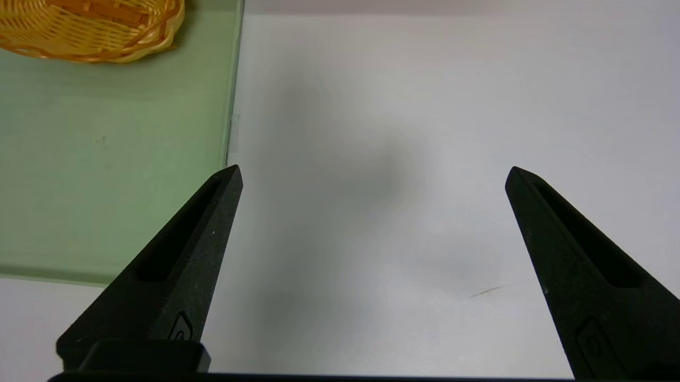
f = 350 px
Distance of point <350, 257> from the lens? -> approximately 10 inches
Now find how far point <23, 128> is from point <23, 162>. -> approximately 1 inch
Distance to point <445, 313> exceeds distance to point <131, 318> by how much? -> approximately 7 inches
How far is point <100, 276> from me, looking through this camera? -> approximately 10 inches
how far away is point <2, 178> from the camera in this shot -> approximately 11 inches
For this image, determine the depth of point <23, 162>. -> approximately 11 inches
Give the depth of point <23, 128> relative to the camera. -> approximately 11 inches
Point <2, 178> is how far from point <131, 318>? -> approximately 13 inches
